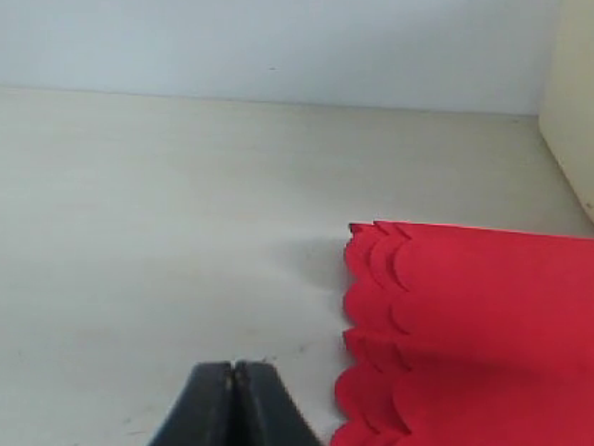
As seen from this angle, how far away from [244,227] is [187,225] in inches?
1.57

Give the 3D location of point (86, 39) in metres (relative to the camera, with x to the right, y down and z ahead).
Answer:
(-0.196, -0.171, 0.640)

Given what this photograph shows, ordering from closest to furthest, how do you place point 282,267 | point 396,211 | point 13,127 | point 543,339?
point 543,339, point 282,267, point 396,211, point 13,127

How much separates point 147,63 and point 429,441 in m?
0.455

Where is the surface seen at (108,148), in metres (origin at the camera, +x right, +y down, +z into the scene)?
(-0.156, -0.062, 0.572)

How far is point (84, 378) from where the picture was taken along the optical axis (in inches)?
14.00

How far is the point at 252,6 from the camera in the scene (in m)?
0.626

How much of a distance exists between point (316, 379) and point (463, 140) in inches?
13.06

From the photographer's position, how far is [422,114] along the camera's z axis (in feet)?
2.211

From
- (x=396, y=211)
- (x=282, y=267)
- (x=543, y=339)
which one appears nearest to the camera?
(x=543, y=339)

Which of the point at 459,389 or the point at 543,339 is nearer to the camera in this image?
the point at 459,389

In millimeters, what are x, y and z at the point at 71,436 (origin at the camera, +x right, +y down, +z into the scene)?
(-106, 101, 324)

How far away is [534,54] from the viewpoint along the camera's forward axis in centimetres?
65.1

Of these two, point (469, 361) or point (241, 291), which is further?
point (241, 291)

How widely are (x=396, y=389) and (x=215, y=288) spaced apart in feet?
0.421

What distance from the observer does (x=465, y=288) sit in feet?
1.400

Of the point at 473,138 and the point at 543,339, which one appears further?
the point at 473,138

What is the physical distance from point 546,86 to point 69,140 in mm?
423

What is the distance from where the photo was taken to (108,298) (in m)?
0.411

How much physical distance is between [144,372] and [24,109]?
0.366 metres

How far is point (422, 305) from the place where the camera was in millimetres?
417

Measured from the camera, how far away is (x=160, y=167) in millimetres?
553

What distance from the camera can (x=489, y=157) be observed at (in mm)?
607
